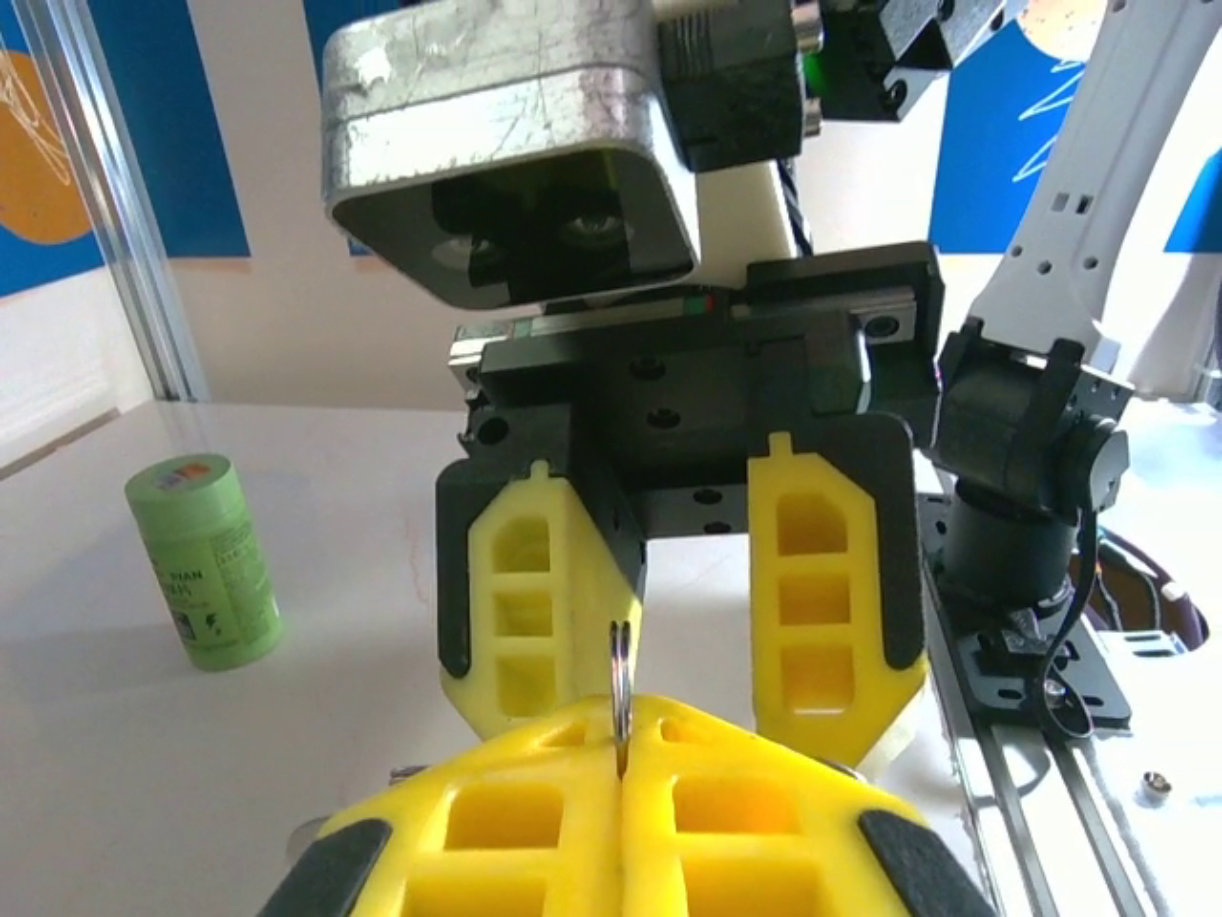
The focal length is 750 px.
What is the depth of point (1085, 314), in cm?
32.5
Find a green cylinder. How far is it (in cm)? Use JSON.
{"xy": [188, 505], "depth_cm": 35.8}
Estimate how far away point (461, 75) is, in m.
0.084
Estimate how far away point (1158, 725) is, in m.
0.338
